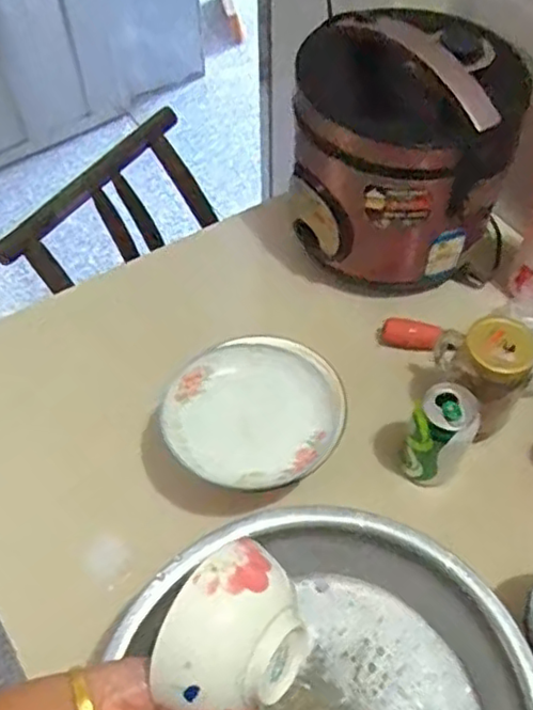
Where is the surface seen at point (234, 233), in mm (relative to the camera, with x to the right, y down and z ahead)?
(-43, -166, 952)

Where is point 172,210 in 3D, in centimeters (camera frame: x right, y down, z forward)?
(-26.6, -40.9, 199.4)

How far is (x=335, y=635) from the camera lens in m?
0.61

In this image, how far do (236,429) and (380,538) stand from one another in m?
0.18

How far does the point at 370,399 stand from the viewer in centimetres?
84.0

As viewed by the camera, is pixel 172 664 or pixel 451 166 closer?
pixel 172 664

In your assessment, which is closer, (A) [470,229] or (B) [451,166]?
(B) [451,166]

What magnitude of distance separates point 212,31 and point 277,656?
2527mm

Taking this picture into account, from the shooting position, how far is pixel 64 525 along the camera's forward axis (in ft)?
3.03

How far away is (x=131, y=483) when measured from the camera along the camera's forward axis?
94.7 cm

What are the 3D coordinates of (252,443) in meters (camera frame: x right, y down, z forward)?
(-0.014, 0.087, 0.665)

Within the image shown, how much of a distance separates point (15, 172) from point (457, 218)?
1662 mm

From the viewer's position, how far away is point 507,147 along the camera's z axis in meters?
0.73

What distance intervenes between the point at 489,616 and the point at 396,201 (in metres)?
0.44

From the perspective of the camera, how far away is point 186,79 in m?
2.30

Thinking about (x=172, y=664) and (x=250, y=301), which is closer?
(x=172, y=664)

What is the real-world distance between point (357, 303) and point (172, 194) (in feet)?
4.01

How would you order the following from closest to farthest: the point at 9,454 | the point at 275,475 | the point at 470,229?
the point at 275,475 < the point at 470,229 < the point at 9,454

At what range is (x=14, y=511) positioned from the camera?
90.4 cm

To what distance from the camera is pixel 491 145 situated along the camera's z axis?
724mm

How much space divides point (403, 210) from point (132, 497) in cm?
52.3

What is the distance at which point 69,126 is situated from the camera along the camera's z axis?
209.4cm

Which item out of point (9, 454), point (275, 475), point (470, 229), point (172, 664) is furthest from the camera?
point (9, 454)
